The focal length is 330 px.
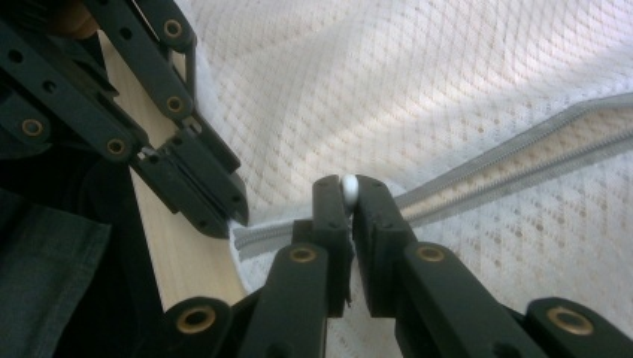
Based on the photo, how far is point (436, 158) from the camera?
14.1cm

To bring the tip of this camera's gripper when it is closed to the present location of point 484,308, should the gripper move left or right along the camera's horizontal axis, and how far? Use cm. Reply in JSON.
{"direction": "right", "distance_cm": 1.9}

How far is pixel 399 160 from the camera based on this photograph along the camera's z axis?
0.143m

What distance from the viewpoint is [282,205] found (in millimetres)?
141

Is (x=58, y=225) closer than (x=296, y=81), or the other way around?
(x=296, y=81)

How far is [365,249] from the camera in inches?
3.13

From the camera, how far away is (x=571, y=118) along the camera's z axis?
0.139 meters

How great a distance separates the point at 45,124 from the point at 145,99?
2.98 inches

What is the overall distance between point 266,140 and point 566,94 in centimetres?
13.7

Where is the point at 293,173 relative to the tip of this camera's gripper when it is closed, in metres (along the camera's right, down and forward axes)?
(-0.019, -0.009, 0.034)

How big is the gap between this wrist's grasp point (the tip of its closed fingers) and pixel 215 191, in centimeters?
4.9

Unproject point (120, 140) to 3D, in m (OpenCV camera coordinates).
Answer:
(-0.065, -0.013, 0.108)

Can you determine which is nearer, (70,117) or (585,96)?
(70,117)

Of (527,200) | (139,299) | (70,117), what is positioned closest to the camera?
(70,117)

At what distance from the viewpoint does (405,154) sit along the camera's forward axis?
14.4 centimetres

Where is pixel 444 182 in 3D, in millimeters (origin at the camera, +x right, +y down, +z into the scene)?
(54, 2, 136)

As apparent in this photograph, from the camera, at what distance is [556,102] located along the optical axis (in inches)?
5.65

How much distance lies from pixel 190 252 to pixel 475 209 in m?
0.121

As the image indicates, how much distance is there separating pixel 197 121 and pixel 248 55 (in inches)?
2.68

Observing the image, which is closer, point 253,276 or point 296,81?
point 253,276

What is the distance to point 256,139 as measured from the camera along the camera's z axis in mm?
154

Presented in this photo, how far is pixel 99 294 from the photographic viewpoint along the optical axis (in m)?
0.193

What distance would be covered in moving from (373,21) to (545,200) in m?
0.117

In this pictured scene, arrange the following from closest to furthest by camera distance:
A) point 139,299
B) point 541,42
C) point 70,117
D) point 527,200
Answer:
point 70,117 → point 527,200 → point 541,42 → point 139,299

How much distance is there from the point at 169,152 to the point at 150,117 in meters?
0.073

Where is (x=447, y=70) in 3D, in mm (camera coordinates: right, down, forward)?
(63, -52, 155)

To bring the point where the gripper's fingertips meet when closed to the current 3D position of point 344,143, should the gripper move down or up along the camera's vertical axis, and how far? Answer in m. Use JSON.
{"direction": "up", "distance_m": 0.022}
